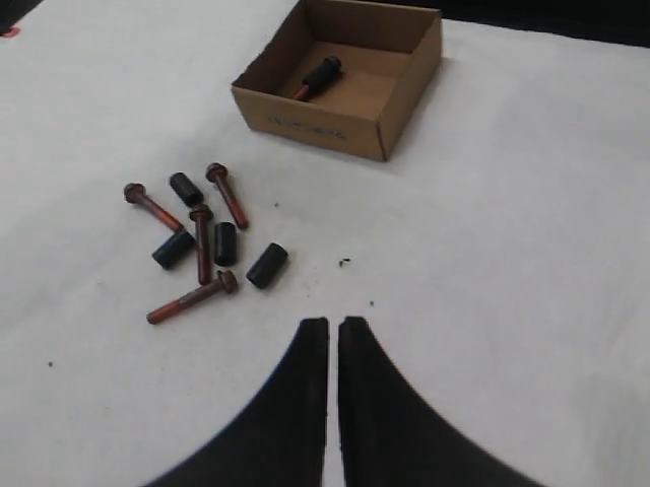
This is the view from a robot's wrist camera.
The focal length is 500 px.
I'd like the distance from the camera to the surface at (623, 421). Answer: approx. 29.0 cm
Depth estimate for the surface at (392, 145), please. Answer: approx. 44.4 cm
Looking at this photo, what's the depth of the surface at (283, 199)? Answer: approx. 43.4 cm
